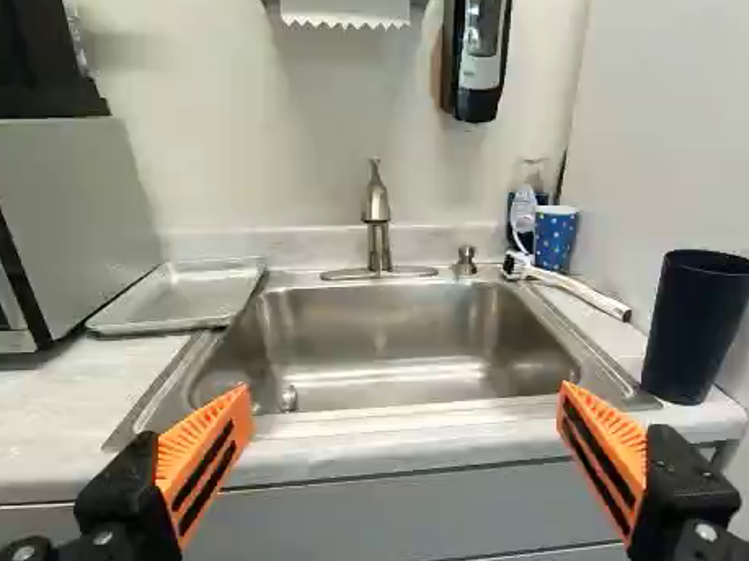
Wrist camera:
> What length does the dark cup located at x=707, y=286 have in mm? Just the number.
180
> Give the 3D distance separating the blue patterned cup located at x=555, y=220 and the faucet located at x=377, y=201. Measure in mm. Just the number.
384
